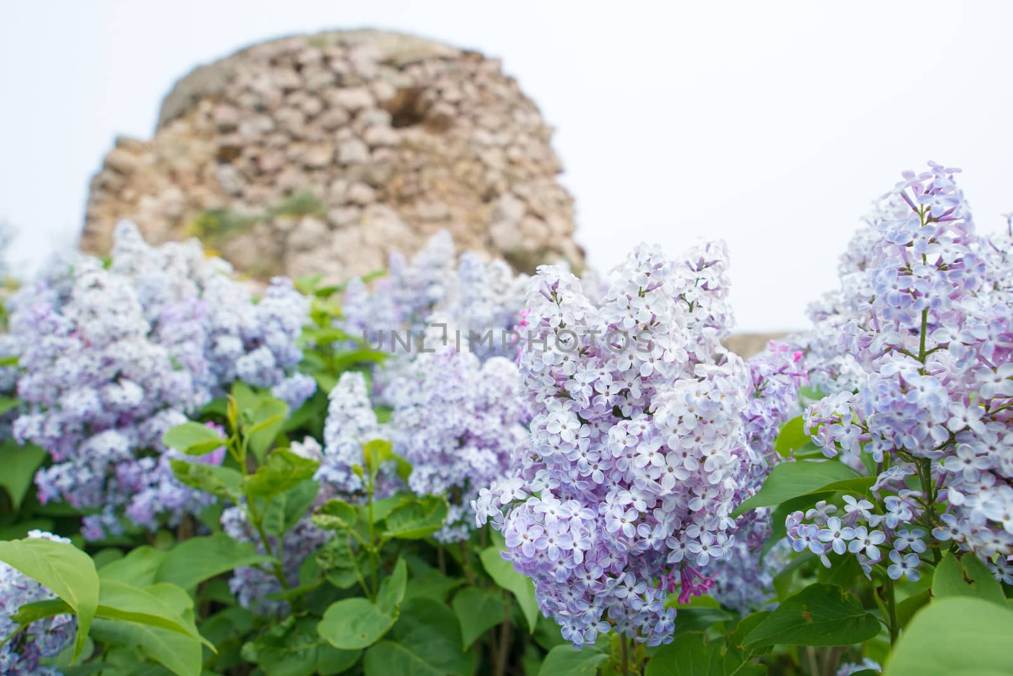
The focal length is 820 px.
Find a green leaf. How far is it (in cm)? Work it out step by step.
Position in the image: (815, 620)
Opposite edges: (749, 633), (874, 615)
Apparent size = √((874 − 749)² + (633 − 615)²) = 126 px
Real size ≈ 6.4 cm
Depth = focal length × real size / apparent size = 820 × 6.4 / 126 = 41.7 cm
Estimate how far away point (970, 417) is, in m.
0.35
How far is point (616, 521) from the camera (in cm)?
39.1
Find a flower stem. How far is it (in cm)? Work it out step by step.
Position in the image: (891, 613)
Opposite edges: (887, 577), (894, 643)
Apparent size = √((894 − 887)² + (643 − 577)²) = 66 px
Real size ≈ 3.4 cm
Depth = focal length × real size / apparent size = 820 × 3.4 / 66 = 42.2 cm
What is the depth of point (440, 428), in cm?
61.9
